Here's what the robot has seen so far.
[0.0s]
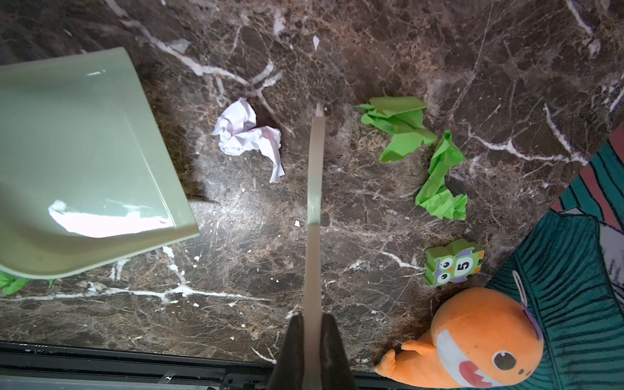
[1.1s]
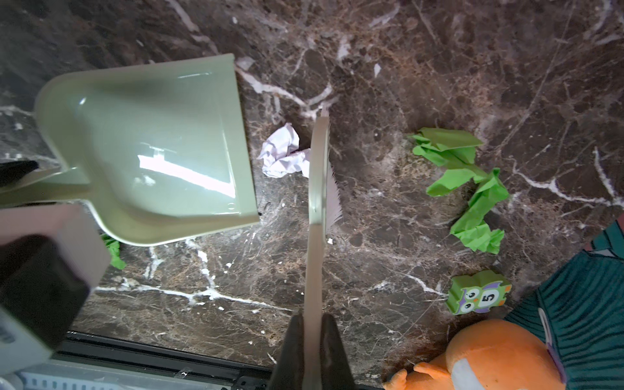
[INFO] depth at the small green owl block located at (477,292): 0.275 m
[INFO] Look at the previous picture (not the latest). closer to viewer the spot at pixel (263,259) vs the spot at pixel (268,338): The spot at pixel (263,259)
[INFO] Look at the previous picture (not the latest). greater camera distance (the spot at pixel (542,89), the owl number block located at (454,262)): The owl number block located at (454,262)
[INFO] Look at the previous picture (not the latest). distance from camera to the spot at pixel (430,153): 0.232 m
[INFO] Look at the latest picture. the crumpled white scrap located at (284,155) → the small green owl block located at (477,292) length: 0.287 m
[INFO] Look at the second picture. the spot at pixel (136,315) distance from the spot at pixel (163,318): 0.030 m
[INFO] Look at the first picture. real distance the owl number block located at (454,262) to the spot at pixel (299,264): 0.195 m
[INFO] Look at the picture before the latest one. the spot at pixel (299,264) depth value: 0.264 m
